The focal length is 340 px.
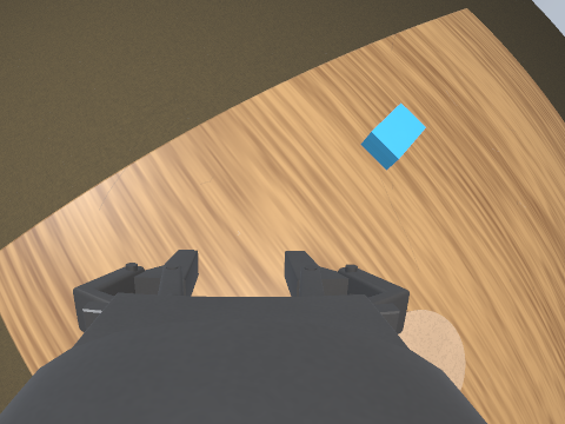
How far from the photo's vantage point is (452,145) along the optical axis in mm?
312

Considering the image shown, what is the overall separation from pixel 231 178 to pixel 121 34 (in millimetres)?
1406

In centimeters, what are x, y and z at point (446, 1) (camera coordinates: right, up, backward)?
(122.8, 150.0, -197.7)

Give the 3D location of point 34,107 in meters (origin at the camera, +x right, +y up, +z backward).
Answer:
(-0.951, 0.411, -1.043)

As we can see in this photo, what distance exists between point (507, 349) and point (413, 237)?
14.9 cm

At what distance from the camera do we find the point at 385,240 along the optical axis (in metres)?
0.258

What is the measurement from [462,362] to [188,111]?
1.171 meters

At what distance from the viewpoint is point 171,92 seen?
47.00 inches

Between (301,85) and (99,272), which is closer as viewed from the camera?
(99,272)

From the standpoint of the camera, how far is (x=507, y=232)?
0.971ft

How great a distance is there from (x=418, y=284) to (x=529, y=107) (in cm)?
34.3

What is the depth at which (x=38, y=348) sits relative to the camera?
17.3 centimetres

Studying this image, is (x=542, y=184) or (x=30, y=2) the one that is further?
(x=30, y=2)

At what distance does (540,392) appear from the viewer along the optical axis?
250mm

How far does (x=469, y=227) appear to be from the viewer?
28.4cm

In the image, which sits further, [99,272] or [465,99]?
[465,99]

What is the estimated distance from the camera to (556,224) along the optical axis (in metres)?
0.324

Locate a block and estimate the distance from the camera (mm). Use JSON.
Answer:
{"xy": [393, 137], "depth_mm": 267}
